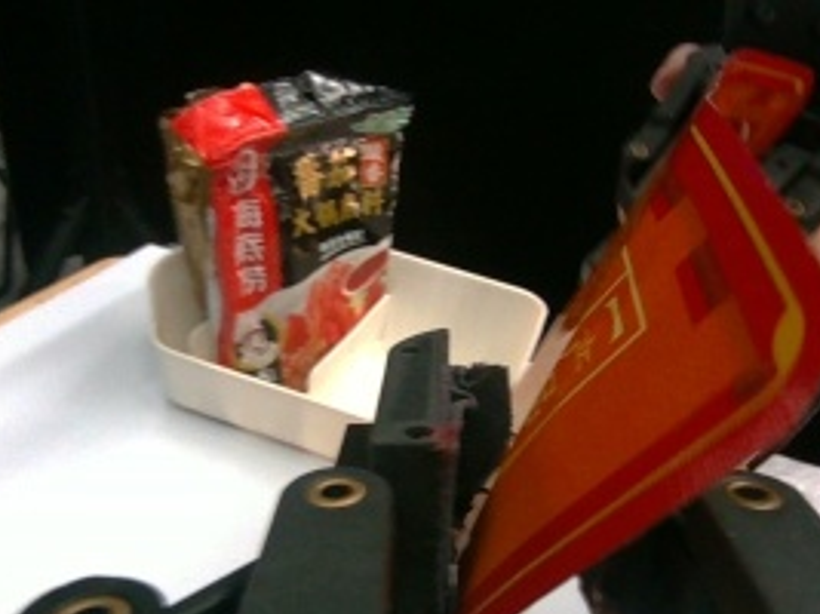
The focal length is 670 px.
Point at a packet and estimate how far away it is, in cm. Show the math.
Pixel: (281, 145)
Edge pixels: (246, 371), (291, 77)
Size in pixels = √((291 − 246)² + (371 − 77)²) = 297 px
Actual size ≈ 17.6 cm
Distance from the camera = focal length × actual size ÷ size in pixels = 670 × 17.6 ÷ 297 = 39.7 cm
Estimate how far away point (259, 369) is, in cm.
42.3
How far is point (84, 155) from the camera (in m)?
1.28
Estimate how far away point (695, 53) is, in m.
0.23
